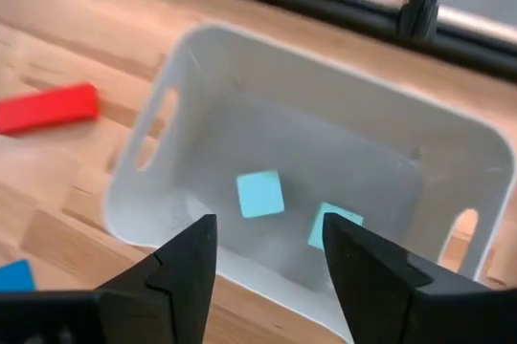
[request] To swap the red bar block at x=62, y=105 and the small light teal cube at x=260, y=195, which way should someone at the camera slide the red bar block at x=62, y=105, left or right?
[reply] right
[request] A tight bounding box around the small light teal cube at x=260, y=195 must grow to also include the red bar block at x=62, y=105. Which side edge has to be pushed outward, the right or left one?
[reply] left
